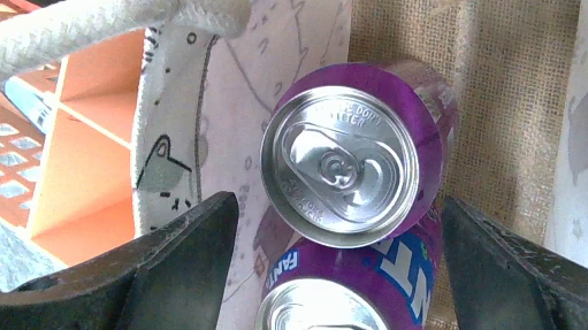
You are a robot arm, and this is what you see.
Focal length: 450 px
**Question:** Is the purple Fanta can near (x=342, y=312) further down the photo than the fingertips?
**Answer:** yes

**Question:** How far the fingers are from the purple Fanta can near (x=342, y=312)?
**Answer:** ~3.9 cm

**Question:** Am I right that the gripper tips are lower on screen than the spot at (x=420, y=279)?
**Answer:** no

